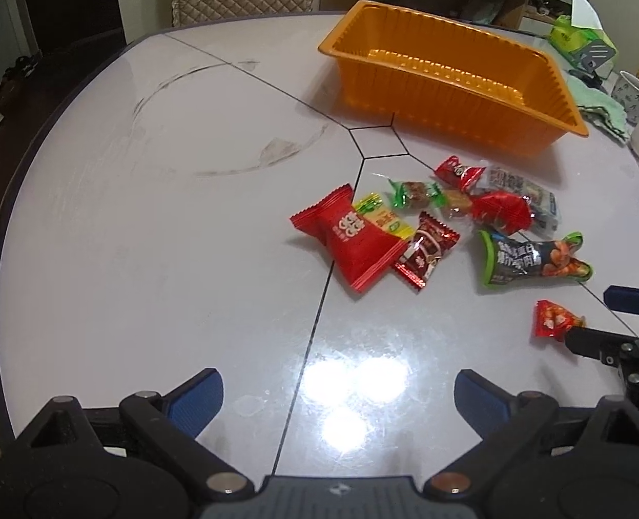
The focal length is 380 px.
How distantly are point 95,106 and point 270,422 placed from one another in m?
0.407

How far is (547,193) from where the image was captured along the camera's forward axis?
11.74 inches

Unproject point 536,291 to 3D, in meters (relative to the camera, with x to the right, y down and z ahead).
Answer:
(0.169, 0.023, 0.264)

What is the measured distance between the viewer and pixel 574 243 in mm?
268

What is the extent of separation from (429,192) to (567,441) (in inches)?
9.35

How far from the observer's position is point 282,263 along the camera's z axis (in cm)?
26.5

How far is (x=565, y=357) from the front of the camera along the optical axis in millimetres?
233

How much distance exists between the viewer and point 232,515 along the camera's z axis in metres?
0.050

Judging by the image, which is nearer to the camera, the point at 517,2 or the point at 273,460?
the point at 273,460

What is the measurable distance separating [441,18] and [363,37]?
11.3cm

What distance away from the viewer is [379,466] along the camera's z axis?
0.629 ft

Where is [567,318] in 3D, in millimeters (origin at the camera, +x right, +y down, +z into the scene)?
(175, 40, 228)

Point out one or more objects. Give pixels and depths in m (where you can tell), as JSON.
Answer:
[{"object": "small red packet", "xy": [554, 318], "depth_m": 0.233}, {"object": "empty orange tray", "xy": [452, 77]}, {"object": "green-and-black pouch", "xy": [529, 261], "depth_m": 0.252}, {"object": "large red packet", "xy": [349, 243], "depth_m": 0.247}]

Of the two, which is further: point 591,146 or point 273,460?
point 591,146

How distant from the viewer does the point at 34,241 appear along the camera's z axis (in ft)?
0.872

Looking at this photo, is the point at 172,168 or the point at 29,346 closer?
the point at 29,346

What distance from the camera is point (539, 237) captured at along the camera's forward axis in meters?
0.296

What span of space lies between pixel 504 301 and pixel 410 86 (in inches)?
8.53
